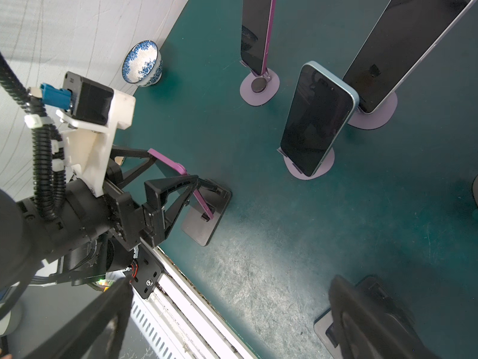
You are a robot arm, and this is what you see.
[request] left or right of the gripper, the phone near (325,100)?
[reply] right
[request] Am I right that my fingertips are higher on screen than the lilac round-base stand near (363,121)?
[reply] no
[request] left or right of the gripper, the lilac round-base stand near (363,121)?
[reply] right
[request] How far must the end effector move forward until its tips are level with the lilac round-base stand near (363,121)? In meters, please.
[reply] 0.287 meters
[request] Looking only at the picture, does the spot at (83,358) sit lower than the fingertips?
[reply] yes
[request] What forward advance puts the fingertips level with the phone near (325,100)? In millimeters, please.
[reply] 168 millimeters
